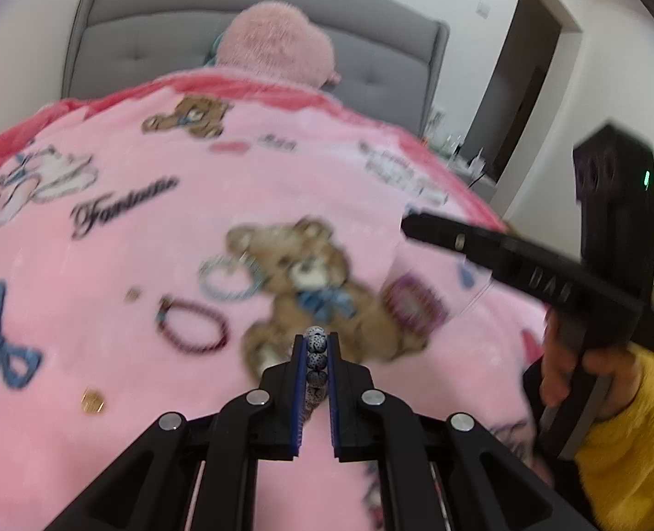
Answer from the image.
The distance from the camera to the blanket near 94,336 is 17 centimetres.
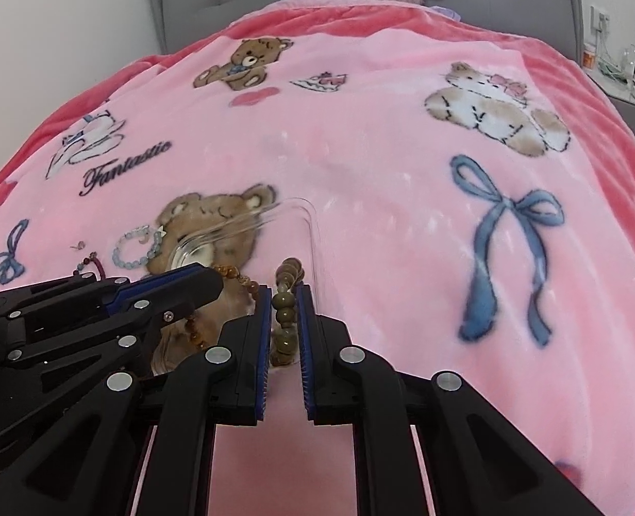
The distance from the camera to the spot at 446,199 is 27 centimetres.
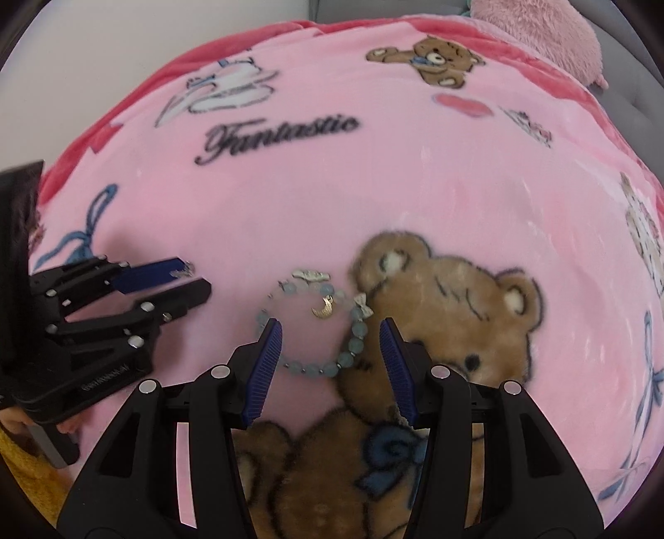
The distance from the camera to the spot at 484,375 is 12 centimetres.
